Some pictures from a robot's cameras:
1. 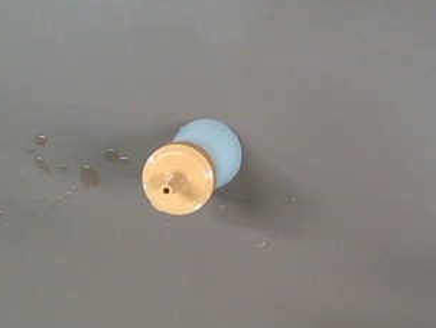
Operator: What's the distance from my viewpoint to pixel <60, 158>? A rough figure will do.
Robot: 60 cm.
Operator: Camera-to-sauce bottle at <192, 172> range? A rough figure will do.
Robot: Roughly 41 cm.
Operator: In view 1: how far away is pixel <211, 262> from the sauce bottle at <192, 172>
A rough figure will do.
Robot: Estimated: 20 cm.
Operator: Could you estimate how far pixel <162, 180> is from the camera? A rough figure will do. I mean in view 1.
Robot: Around 41 cm.
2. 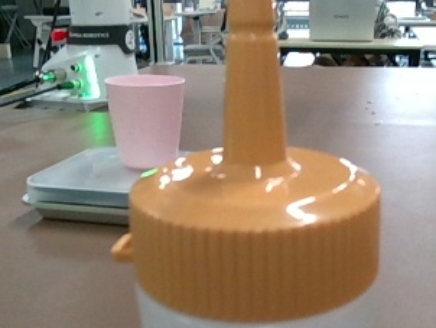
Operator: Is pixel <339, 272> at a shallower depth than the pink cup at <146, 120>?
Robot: yes
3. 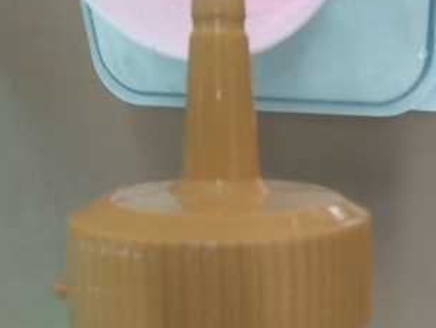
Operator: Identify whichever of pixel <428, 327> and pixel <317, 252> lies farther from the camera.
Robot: Pixel <428, 327> lies farther out.
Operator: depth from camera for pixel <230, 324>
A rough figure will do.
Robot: Around 7 cm.
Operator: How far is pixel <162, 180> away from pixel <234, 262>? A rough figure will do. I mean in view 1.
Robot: About 21 cm apart.
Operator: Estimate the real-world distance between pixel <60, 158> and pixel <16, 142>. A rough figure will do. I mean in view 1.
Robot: About 5 cm.
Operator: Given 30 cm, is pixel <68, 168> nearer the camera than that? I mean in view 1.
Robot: no
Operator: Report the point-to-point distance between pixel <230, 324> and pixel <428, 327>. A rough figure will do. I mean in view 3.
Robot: Around 25 cm, point to point.
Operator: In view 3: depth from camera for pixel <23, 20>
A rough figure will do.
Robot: Roughly 31 cm.
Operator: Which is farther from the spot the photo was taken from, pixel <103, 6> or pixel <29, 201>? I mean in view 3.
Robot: It's pixel <29, 201>.
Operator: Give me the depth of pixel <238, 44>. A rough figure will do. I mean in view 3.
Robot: I'd say 13 cm.
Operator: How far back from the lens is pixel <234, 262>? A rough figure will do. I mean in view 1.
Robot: It's about 59 cm away.
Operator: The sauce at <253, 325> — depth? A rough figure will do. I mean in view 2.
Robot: Around 8 cm.
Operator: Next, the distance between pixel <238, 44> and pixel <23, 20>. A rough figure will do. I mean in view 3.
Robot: Approximately 21 cm.
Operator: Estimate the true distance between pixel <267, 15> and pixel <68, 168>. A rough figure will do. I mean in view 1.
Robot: Just about 26 cm.
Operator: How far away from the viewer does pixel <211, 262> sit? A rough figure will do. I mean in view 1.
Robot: 59 cm, roughly.
